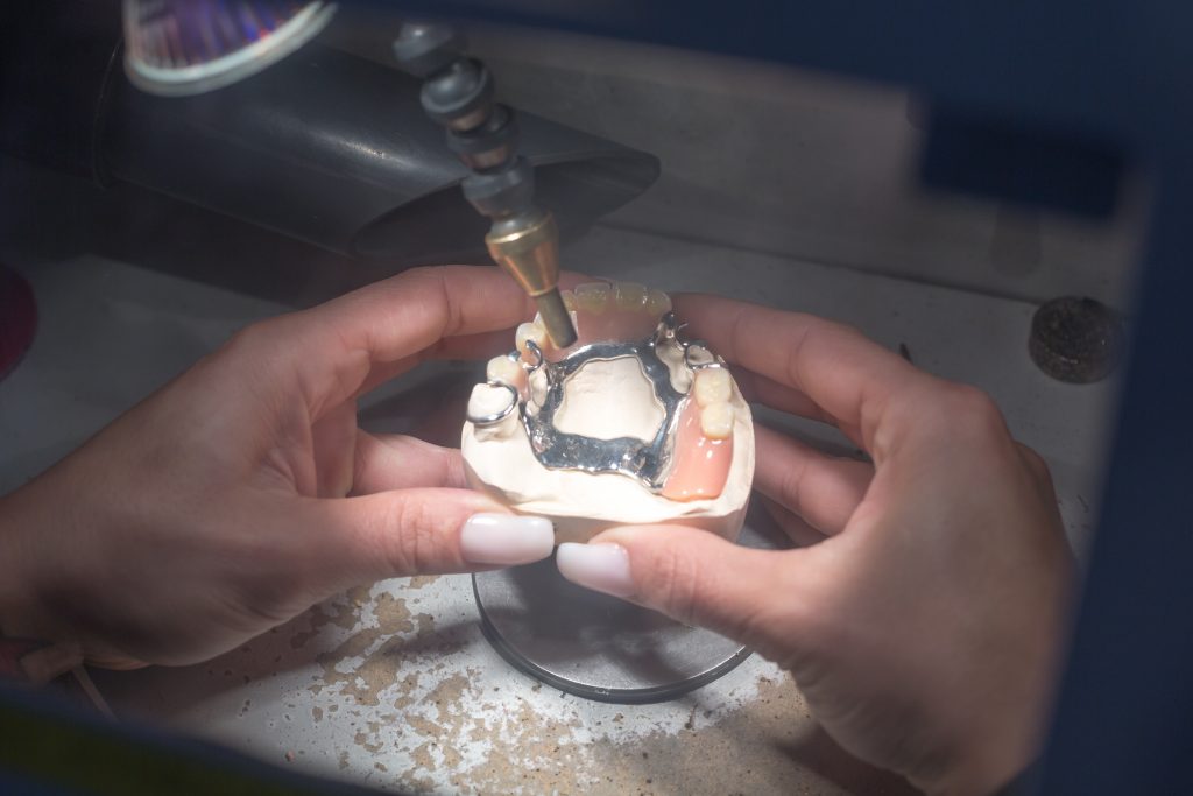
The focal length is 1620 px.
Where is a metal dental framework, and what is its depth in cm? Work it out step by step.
Position in the image: (597, 449)
Opposite edges: (473, 423), (724, 365)
Apparent size = sqrt((724 - 473)**2 + (423 - 365)**2) = 258 px
Actual size ~ 6.2 cm
Depth = focal length * actual size / apparent size = 1620 * 6.2 / 258 = 38.9 cm
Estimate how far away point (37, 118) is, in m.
0.454
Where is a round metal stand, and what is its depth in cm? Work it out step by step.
Position in the image: (599, 636)
Opposite edges: (480, 610), (740, 662)
Apparent size = sqrt((740 - 480)**2 + (662 - 610)**2) = 265 px
Actual size ~ 6.9 cm
Depth = focal length * actual size / apparent size = 1620 * 6.9 / 265 = 42.2 cm
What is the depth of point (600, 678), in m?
0.412
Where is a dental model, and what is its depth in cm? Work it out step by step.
Position in the image: (613, 421)
Opposite edges: (470, 400), (752, 443)
Apparent size = sqrt((752 - 470)**2 + (443 - 400)**2) = 285 px
Actual size ~ 6.8 cm
Depth = focal length * actual size / apparent size = 1620 * 6.8 / 285 = 38.7 cm
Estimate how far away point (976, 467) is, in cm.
35.1
